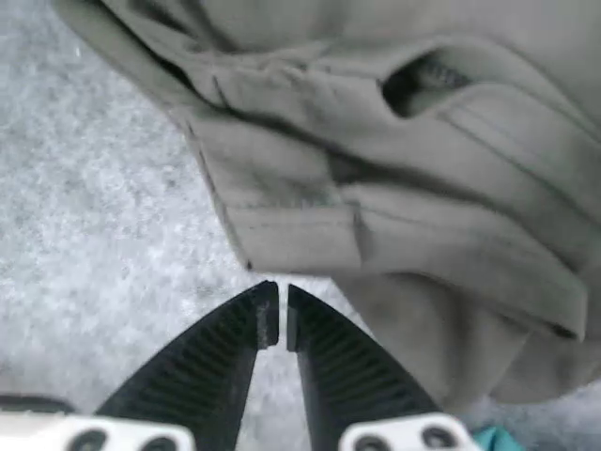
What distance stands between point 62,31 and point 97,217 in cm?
6.2

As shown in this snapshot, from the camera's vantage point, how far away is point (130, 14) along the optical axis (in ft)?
0.381

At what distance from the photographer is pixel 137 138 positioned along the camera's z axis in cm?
14.0

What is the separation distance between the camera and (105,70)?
0.130 meters

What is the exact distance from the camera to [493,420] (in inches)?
7.65

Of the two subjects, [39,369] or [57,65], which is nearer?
[57,65]

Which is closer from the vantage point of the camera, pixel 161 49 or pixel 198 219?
pixel 161 49

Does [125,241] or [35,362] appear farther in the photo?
[35,362]

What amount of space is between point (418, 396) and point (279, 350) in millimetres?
102

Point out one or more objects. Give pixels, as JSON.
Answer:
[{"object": "shirt", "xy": [423, 188]}]

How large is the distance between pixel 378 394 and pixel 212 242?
0.091m

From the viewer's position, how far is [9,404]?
7.88 inches

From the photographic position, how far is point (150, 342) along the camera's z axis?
0.594ft

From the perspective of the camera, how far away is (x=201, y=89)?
123mm

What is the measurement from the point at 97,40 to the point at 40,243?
8.1 cm

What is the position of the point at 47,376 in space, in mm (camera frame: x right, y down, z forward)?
(-119, 68, 192)

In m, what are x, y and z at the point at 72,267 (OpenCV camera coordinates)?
(-0.092, 0.016, 0.165)

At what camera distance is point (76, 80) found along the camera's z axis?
13.2cm
